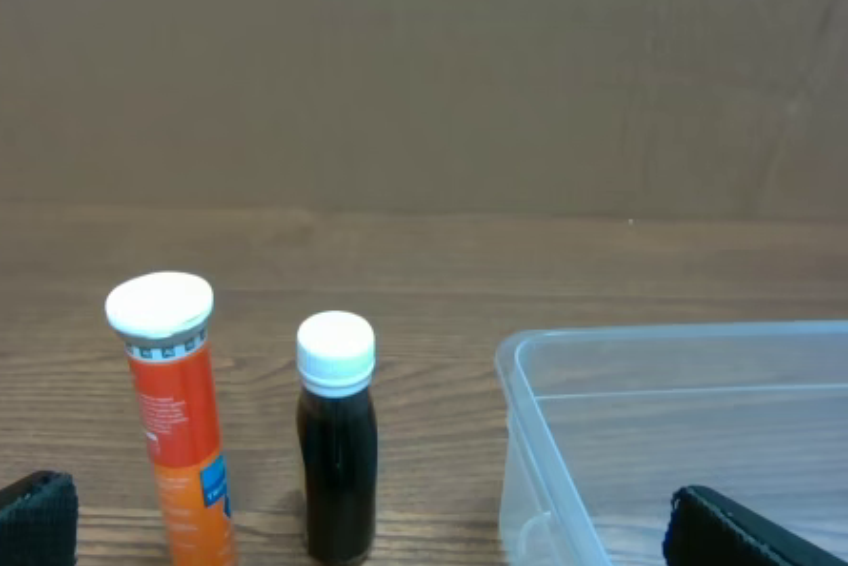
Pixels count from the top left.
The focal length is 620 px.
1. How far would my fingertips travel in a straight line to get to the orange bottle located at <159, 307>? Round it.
It's 13 cm.
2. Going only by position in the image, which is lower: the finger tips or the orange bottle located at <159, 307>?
The finger tips are lower in the image.
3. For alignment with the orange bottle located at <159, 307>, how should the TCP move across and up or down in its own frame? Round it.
It's 7 cm left and 2 cm down in the gripper's frame.
